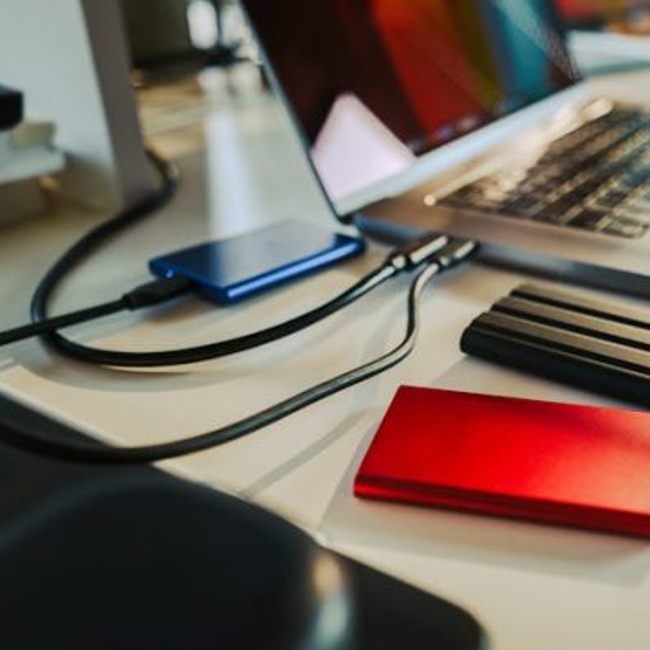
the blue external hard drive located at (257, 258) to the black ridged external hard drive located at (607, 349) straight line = 14.0 cm
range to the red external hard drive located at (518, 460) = 24.8 cm
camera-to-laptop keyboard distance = 42.5 cm
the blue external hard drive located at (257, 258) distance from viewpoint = 35.7 cm
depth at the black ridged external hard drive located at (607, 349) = 29.0 cm
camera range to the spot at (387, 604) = 20.6 cm
